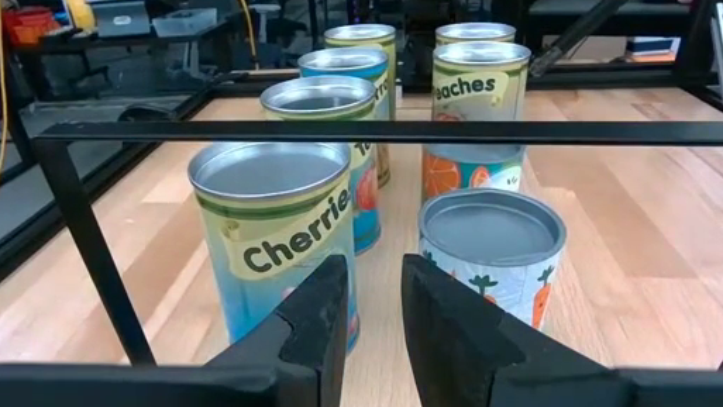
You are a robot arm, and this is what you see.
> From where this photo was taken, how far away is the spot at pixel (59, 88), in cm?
379.6 cm
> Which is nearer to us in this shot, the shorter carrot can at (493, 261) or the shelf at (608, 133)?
the shelf
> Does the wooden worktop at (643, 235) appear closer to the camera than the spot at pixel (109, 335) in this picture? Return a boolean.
false
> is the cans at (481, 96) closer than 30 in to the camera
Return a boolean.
true
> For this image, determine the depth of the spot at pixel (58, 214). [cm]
42.0 cm
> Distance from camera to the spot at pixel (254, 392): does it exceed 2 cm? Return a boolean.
true
